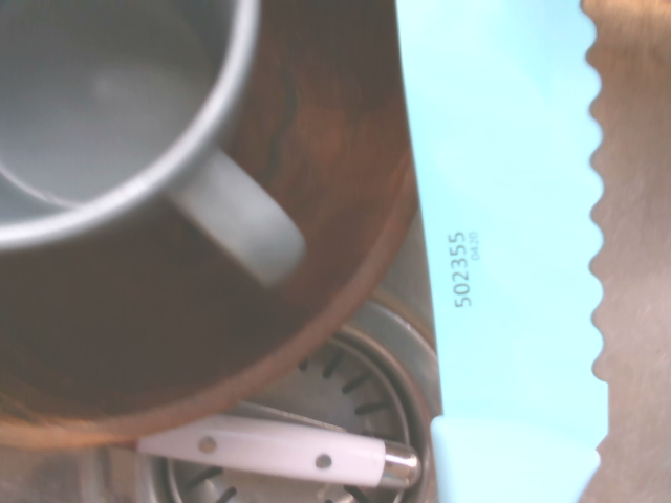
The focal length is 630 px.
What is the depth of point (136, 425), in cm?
14.1
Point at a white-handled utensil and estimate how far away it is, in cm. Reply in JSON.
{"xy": [274, 450], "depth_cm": 19.0}
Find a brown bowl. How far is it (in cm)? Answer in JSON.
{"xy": [314, 262], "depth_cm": 16.9}
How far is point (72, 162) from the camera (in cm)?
18.4
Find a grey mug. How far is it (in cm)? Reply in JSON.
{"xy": [126, 114], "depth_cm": 18.8}
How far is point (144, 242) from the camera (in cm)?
18.2
